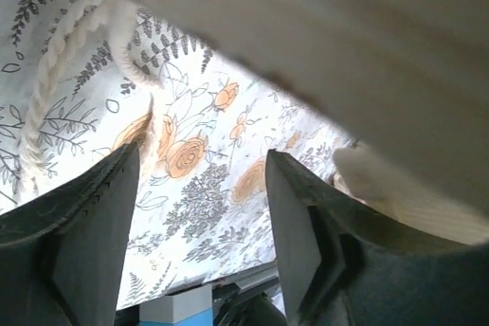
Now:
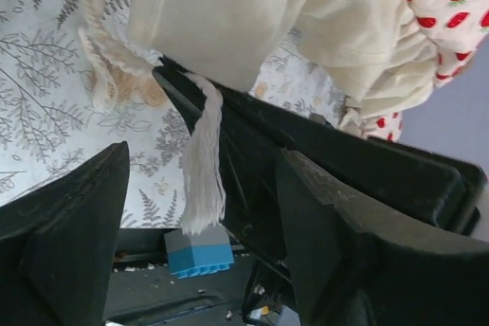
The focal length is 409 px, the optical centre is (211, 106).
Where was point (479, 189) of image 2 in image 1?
moved
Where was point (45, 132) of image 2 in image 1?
hidden
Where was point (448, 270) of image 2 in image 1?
on the gripper
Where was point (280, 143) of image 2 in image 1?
moved
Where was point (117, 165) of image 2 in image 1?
on the gripper
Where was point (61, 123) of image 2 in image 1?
hidden
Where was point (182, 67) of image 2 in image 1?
moved
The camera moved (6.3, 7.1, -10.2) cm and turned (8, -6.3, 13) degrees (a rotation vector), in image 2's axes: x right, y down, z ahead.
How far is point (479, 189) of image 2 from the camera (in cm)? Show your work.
Same point in image 1: it moved, so can't triangulate
Depth ≈ 14.2 cm
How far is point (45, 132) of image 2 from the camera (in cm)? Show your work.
Same point in image 1: hidden, so can't triangulate
Depth ≈ 25.8 cm
